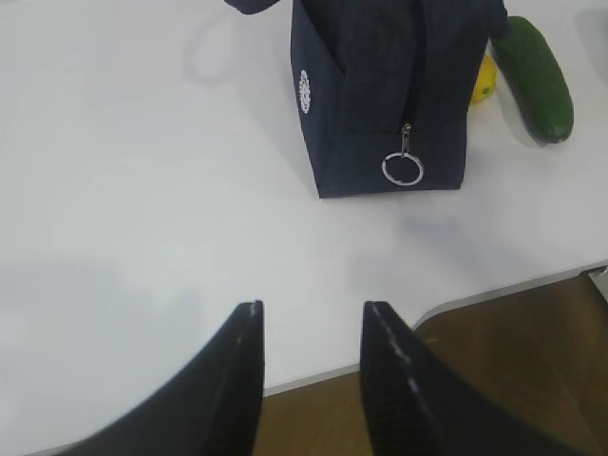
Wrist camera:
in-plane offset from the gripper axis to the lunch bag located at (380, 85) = right: 46 mm, up: 40 mm
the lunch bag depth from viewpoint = 303 mm
